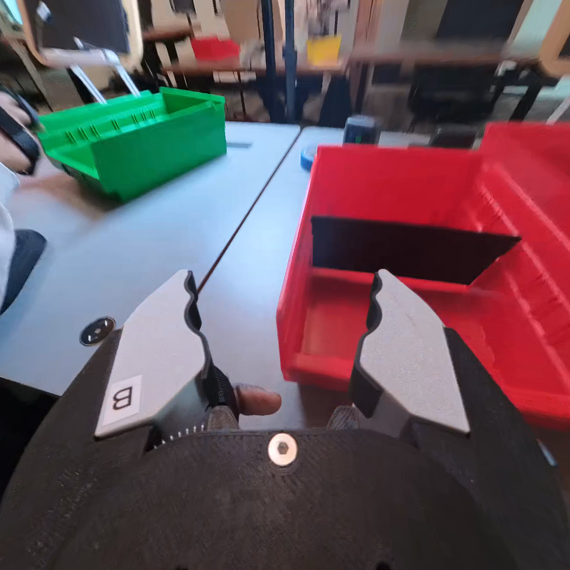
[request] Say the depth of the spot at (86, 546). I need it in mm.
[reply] ~38 mm
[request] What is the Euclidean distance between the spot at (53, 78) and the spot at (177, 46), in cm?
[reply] ~232.8 cm
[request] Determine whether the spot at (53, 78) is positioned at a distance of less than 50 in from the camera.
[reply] no
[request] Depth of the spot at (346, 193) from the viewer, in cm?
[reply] ~35.2 cm
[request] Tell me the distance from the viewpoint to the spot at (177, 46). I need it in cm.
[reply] ~186.7 cm
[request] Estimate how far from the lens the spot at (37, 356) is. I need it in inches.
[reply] ~9.5 in
